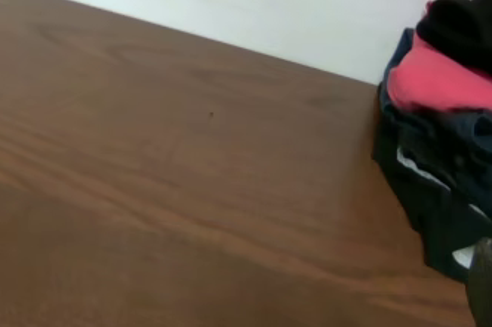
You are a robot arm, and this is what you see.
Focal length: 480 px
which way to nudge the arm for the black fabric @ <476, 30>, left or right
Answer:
Right.
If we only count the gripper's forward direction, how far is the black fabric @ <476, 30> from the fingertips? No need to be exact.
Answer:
12 inches.
